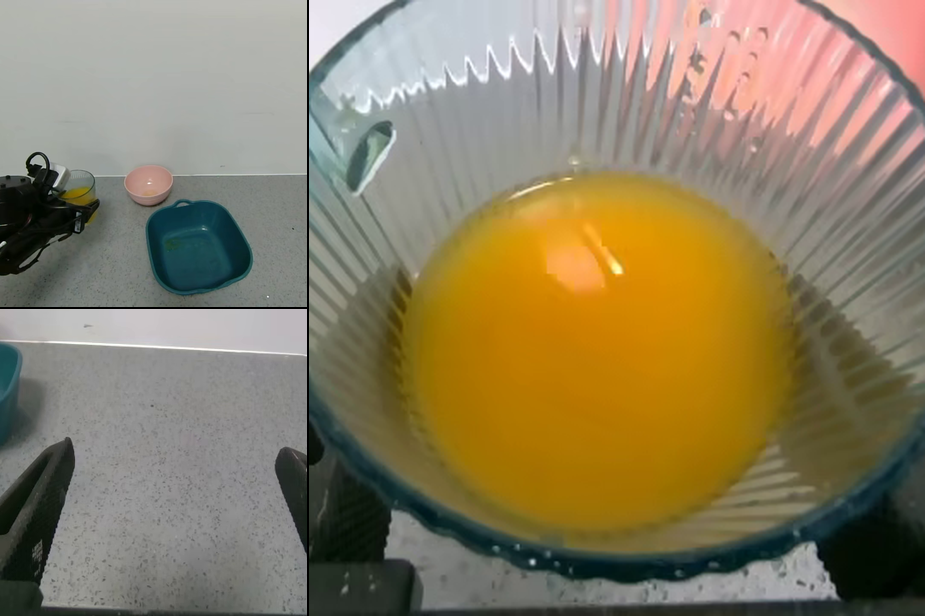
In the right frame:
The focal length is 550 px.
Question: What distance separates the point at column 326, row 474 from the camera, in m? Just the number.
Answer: 0.070

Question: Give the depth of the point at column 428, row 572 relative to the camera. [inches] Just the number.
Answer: 8.9

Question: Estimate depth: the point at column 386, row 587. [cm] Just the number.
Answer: 5.8

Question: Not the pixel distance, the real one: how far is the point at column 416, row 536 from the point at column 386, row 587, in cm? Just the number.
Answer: 19.7

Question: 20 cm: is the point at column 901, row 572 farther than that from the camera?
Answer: Nope.

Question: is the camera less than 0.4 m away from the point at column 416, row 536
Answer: Yep.

